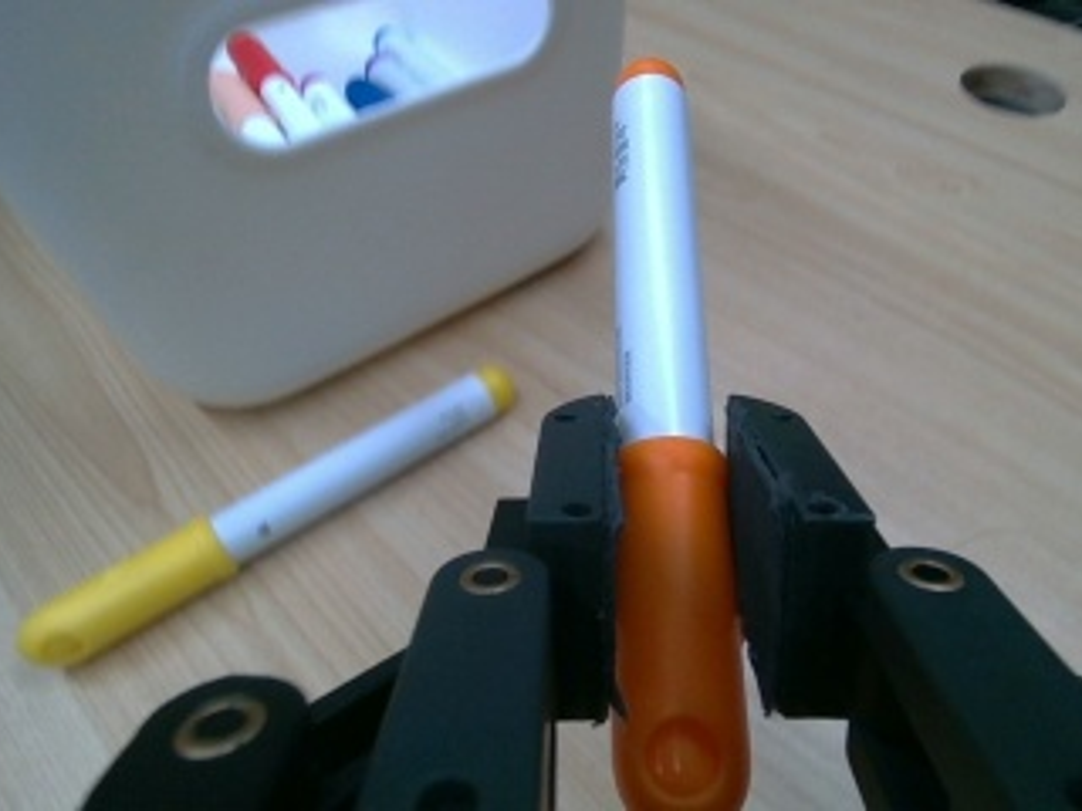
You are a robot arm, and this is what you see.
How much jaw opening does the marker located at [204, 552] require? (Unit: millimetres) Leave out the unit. 14
